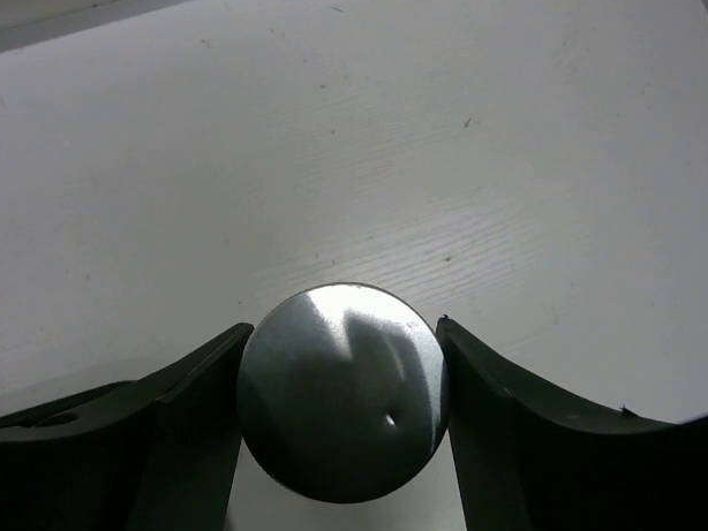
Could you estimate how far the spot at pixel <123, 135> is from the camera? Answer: About 29.0 cm.
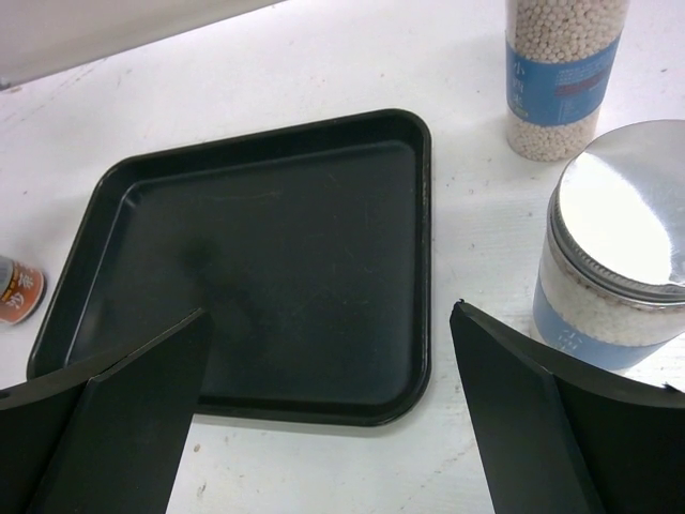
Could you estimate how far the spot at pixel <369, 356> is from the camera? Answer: About 28.3 cm.
